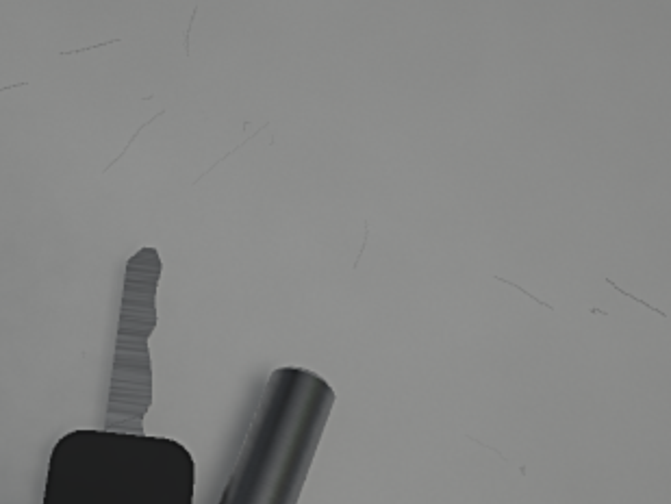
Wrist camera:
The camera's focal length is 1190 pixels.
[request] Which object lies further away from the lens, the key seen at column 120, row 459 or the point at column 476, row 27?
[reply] the point at column 476, row 27
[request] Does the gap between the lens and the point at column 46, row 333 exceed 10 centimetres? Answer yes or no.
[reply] yes
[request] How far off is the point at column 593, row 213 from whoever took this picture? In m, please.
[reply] approximately 0.222 metres
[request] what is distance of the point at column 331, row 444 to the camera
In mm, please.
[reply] approximately 188 millimetres
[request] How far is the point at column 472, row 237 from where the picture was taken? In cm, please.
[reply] approximately 21.4 centimetres
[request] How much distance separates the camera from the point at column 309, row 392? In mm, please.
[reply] approximately 180 millimetres
